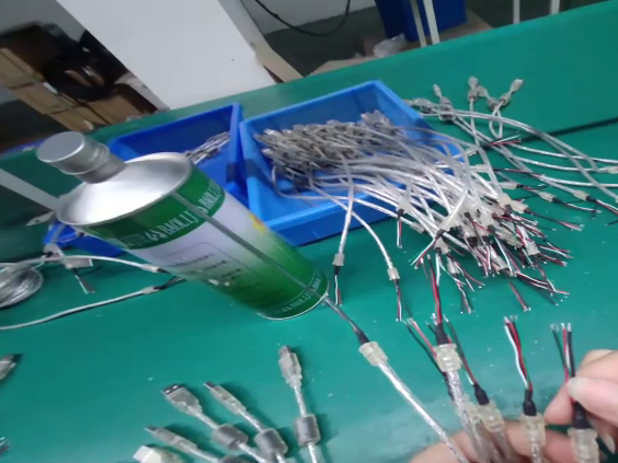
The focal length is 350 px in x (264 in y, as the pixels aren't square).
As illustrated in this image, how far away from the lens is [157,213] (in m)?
0.25

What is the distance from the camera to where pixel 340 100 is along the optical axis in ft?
2.09

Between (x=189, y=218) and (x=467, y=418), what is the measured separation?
0.717 ft

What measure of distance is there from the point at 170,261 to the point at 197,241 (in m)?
0.03

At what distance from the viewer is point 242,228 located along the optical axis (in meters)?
0.29

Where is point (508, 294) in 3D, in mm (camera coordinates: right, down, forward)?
(167, 71, 261)

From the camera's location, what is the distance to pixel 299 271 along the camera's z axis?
33.9 cm

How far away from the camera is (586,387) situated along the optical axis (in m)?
0.09

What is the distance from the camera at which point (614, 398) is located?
0.282ft

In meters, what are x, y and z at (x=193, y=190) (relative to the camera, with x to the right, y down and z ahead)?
(-0.064, -0.030, 0.259)

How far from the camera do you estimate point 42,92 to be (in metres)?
2.81

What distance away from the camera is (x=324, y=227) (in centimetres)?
42.1

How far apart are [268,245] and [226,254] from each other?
0.04 metres

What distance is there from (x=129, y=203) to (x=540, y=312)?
0.29m

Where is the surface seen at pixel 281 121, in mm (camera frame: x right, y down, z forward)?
(-31, -234, 669)

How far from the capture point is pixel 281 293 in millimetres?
332
